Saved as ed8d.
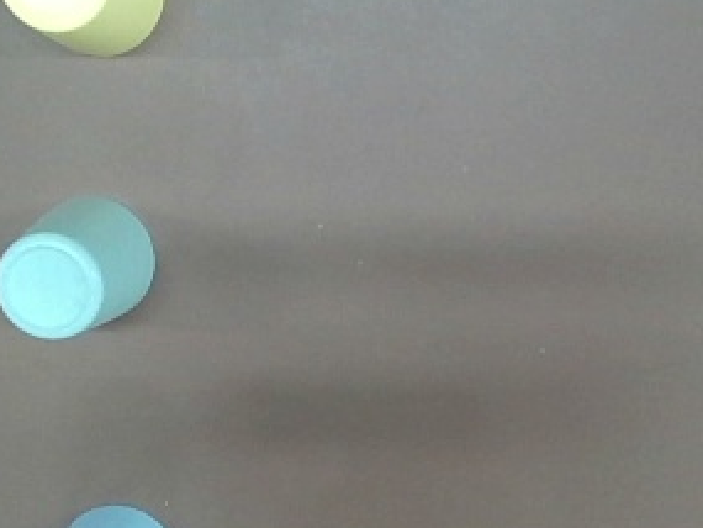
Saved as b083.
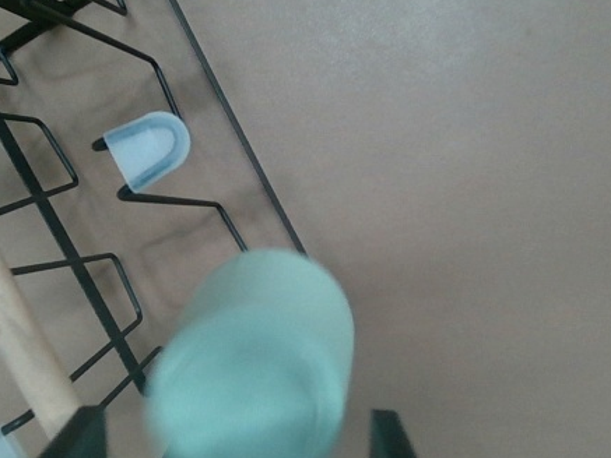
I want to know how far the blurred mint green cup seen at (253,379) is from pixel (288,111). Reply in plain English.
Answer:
Pixel (288,111) lies at a distance from the blurred mint green cup seen at (253,379) of about 185 mm.
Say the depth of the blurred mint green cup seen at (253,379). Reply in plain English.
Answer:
The distance between the lens and the blurred mint green cup seen at (253,379) is 164 mm.
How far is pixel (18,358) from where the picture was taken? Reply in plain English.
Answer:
Pixel (18,358) has a depth from the camera of 166 mm.
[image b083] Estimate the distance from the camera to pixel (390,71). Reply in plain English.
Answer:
The camera depth at pixel (390,71) is 303 mm.
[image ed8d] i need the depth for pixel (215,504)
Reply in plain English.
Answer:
The z-distance from the camera to pixel (215,504) is 600 mm.
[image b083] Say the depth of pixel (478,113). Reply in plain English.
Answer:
From where the picture was taken, pixel (478,113) is about 303 mm away.
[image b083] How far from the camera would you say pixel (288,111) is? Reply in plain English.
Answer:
Relative to the camera, pixel (288,111) sits at a depth of 310 mm.
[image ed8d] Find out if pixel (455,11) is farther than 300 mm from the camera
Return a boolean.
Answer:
true
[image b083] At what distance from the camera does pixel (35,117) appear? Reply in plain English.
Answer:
The z-distance from the camera to pixel (35,117) is 321 mm.
